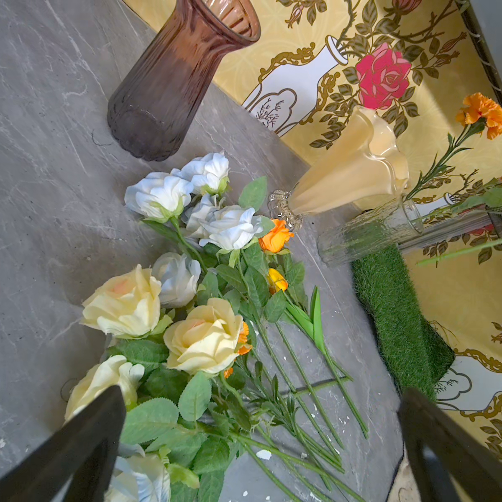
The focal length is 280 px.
If the image is covered over from the top downward, is the soft cream bloom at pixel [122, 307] hidden before the smoky purple-brown vase?
Answer:
No.
If the soft cream bloom must leave the photo by the nearest side, which way does it travel, left or right?
Answer:
Left.
If you counted objects on each side of the photo's vertical midline, which side's count, right or left, would leave out the soft cream bloom?
Answer:
Right.
